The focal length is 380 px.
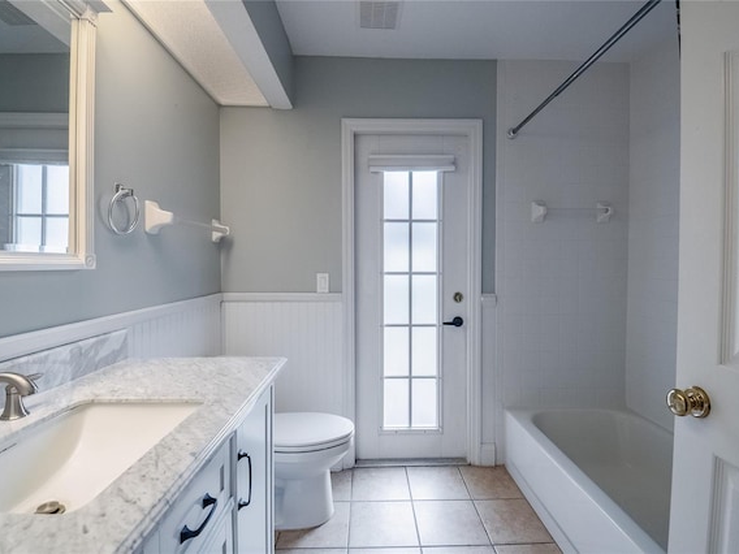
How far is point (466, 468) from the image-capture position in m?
2.17

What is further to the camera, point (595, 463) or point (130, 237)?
point (595, 463)

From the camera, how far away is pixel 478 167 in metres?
2.16

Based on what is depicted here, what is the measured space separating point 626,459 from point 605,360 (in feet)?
1.75

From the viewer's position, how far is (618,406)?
2.23 m

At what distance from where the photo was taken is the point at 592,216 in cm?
219

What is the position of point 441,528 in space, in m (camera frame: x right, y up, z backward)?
(0.33, -1.13, -1.70)

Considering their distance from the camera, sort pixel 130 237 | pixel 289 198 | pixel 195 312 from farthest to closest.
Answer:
pixel 289 198, pixel 195 312, pixel 130 237

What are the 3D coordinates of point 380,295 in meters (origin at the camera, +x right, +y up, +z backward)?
(0.07, -0.11, -2.25)

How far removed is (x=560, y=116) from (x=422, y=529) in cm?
229

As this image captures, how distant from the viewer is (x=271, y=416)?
1222 millimetres

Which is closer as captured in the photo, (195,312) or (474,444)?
(195,312)

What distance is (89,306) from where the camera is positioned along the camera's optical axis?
114cm

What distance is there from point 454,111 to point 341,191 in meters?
0.80

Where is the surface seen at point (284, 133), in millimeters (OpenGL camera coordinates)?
(-482, 815, -2140)

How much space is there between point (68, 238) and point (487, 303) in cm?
191

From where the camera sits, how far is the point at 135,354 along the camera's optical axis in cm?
136

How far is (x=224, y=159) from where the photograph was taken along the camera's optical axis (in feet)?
7.02

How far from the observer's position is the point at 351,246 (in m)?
2.16

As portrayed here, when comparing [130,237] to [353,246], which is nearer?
[130,237]

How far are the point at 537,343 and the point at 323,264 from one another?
134 centimetres

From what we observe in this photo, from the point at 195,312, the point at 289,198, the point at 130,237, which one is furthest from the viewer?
the point at 289,198

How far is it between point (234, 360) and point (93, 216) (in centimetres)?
61
